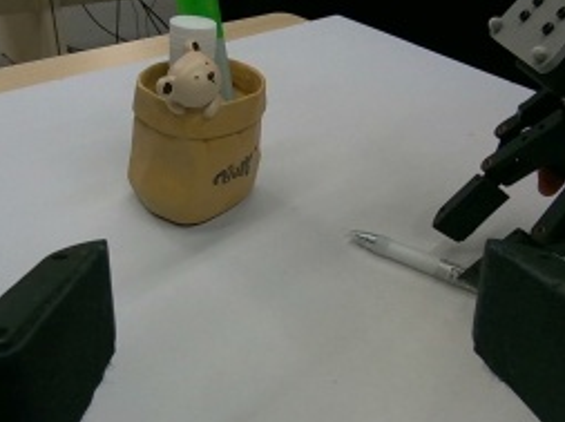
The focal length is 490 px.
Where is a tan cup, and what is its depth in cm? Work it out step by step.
Location: (195, 152)
Endpoints: (133, 136), (258, 147)
Apparent span = √((258 - 133)² + (147 - 136)²) = 125 px
True span ≈ 7.4 cm
Distance = focal length · true span / apparent span = 490 · 7.4 / 125 = 29.0 cm
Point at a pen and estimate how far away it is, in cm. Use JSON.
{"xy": [374, 242], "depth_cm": 29.4}
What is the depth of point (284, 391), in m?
0.220
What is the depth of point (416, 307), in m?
0.268
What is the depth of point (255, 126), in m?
0.289
